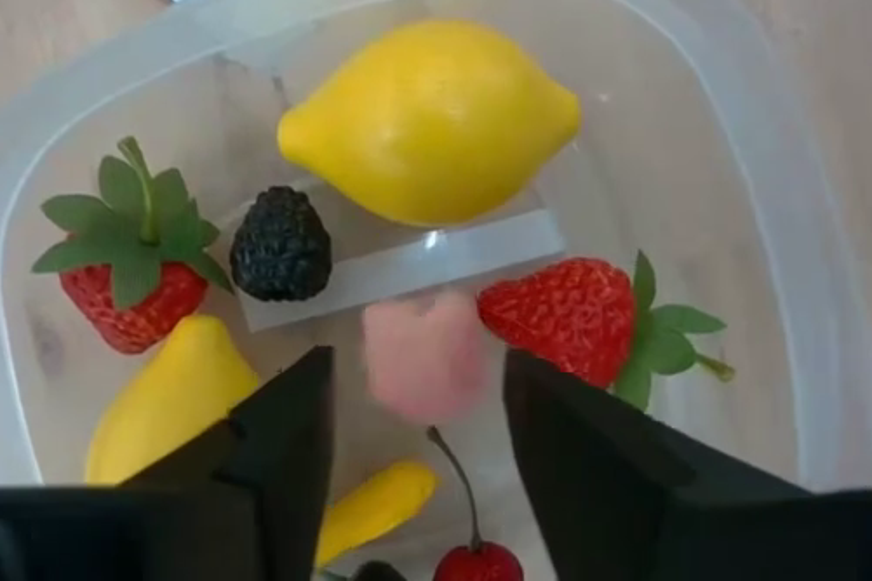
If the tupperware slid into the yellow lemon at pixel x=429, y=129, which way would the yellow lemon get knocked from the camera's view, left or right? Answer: left
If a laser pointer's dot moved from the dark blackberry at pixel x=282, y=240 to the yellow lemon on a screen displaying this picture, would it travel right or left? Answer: right
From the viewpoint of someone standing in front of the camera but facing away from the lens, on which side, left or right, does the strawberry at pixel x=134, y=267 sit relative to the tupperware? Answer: left
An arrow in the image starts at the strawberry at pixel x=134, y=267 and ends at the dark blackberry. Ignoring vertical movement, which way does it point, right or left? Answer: right
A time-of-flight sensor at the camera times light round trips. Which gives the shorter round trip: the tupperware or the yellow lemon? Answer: the yellow lemon
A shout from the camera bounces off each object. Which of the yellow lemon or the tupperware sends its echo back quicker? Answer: the yellow lemon
